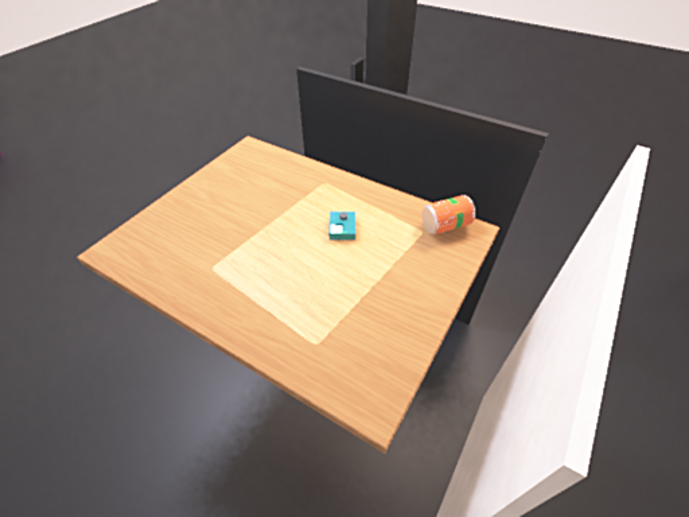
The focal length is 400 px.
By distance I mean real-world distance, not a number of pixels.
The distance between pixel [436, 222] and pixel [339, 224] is 23.4 cm.
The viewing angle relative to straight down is 42°.
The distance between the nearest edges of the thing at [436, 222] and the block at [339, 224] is 16.4 cm.
